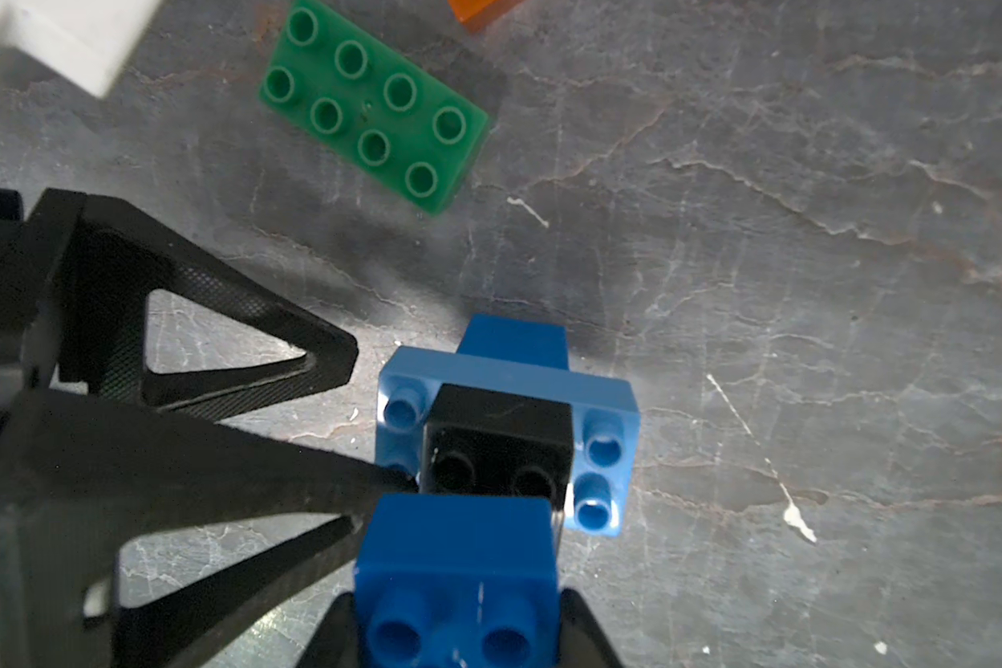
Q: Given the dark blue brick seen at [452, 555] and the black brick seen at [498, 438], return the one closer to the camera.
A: the dark blue brick
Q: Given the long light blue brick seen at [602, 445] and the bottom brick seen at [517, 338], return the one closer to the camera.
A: the long light blue brick
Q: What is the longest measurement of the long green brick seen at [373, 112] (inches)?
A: about 2.5 inches
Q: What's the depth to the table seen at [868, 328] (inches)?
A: about 6.5 inches
